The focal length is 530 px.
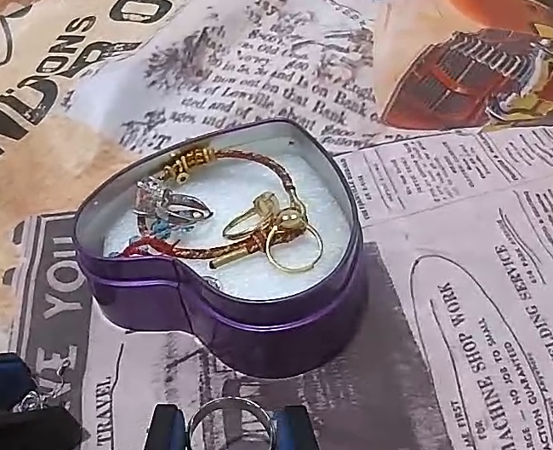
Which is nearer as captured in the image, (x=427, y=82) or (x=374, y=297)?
(x=374, y=297)

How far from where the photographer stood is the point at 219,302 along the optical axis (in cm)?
15.0

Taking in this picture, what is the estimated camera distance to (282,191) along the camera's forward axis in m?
0.195

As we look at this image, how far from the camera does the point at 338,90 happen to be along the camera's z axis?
0.272 meters

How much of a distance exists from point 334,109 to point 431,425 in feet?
0.566

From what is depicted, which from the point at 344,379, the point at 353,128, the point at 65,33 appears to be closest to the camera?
the point at 344,379

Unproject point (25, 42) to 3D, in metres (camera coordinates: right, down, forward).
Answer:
(-0.171, -0.133, 0.323)

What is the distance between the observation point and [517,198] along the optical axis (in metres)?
0.214

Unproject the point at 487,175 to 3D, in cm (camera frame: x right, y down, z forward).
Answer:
(9.6, -2.5, 22.7)

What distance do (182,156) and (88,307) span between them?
2.81 inches

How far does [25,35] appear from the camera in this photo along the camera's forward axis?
0.325 metres

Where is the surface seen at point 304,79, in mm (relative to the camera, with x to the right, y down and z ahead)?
(15, -77, 271)

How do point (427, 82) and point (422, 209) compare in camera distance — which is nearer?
point (422, 209)

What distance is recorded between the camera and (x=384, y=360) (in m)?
0.164

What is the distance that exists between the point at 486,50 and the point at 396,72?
0.082 metres

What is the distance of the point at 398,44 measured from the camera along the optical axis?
0.966 feet

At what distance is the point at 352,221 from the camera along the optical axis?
0.166 m

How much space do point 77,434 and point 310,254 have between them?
94 millimetres

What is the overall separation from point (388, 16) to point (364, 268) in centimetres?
21.5

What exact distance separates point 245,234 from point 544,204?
13.2cm

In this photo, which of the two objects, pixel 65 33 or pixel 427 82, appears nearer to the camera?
pixel 427 82

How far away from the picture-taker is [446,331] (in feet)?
0.561

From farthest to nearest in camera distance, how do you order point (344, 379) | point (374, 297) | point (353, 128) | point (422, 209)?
point (353, 128) > point (422, 209) > point (374, 297) > point (344, 379)
